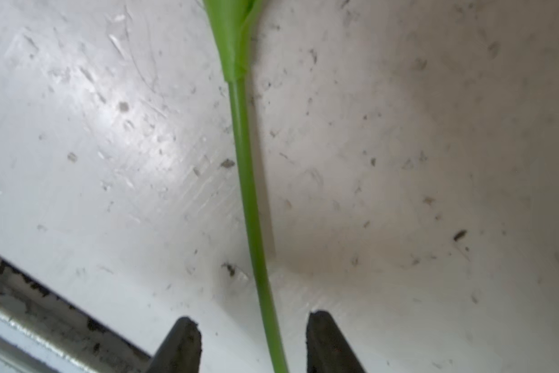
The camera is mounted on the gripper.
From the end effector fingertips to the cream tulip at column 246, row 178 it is 5 centimeters.
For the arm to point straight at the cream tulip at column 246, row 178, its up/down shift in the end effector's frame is 4 centimeters up.
